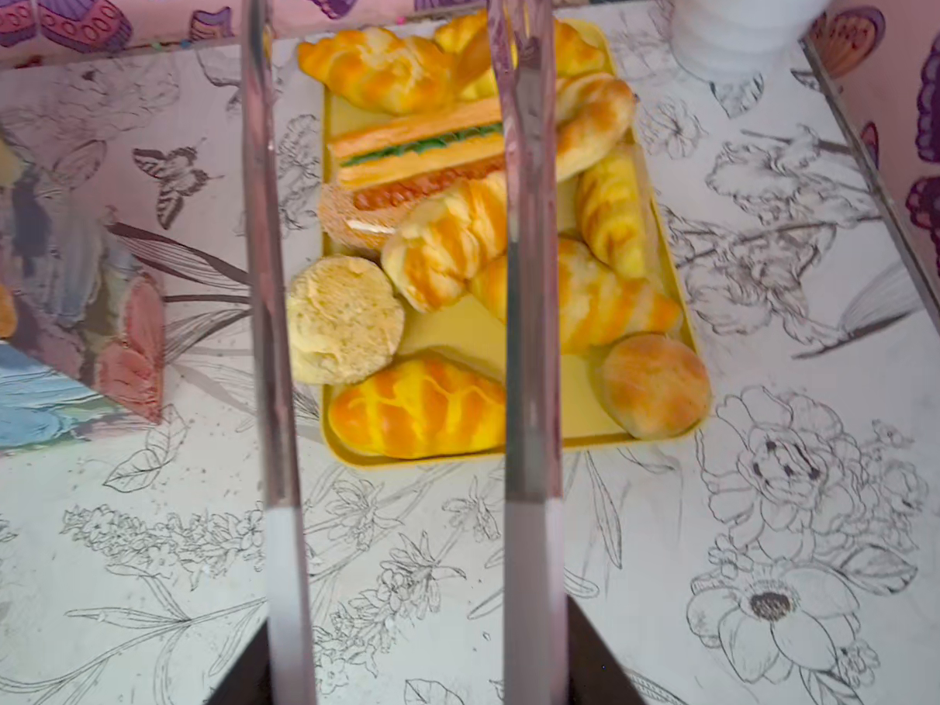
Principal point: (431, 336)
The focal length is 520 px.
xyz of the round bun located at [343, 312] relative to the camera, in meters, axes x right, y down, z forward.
(-0.055, -0.010, 0.345)
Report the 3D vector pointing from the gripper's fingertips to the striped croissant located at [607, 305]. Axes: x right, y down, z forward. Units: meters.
(0.121, -0.065, 0.256)
